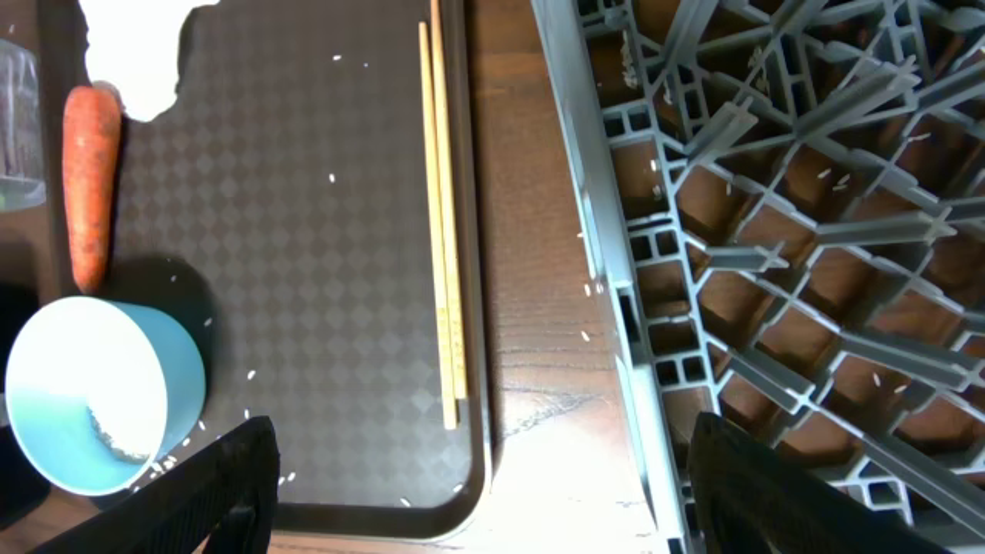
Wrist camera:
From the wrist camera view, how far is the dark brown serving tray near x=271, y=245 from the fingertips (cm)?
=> 26.9 cm
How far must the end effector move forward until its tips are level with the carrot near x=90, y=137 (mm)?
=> 253 mm
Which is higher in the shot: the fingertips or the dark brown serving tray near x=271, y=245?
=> the dark brown serving tray near x=271, y=245
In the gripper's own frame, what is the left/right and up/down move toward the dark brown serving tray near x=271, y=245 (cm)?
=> left: 14.0 cm, down: 4.5 cm
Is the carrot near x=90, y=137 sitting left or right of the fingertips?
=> left
